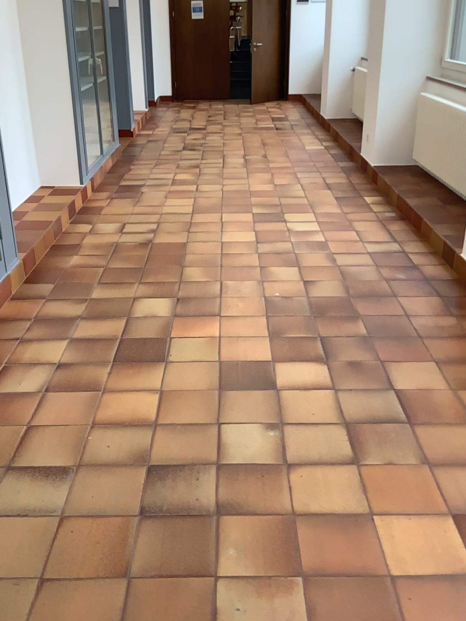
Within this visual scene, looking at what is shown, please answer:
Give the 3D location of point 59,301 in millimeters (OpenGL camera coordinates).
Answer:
(-970, 50, -3686)

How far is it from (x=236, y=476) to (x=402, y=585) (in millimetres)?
661

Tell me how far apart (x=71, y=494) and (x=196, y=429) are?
0.55 meters

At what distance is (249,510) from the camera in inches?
84.6

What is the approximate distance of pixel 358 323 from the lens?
3.44 meters

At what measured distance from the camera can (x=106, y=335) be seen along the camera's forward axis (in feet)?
10.8

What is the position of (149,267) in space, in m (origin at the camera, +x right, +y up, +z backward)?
(-0.53, 0.27, -4.18)

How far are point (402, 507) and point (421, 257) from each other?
2.48 metres

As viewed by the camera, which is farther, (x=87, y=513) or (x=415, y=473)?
(x=415, y=473)

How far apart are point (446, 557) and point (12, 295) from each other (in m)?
2.73

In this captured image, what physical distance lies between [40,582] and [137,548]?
286mm

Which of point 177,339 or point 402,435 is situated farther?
point 177,339

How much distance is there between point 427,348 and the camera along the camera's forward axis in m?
3.19

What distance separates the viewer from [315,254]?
438 cm

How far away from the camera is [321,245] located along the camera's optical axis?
4.55m

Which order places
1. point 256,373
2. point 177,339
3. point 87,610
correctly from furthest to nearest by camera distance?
point 177,339 → point 256,373 → point 87,610

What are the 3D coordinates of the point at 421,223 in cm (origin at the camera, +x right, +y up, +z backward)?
(142, 66, -498)

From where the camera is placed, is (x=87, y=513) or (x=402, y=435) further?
(x=402, y=435)

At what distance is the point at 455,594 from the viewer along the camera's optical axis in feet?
6.05

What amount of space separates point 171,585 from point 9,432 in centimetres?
100

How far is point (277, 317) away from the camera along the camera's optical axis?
3.50 m

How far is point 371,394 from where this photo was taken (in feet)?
9.18

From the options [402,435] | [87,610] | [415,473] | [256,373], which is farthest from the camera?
[256,373]
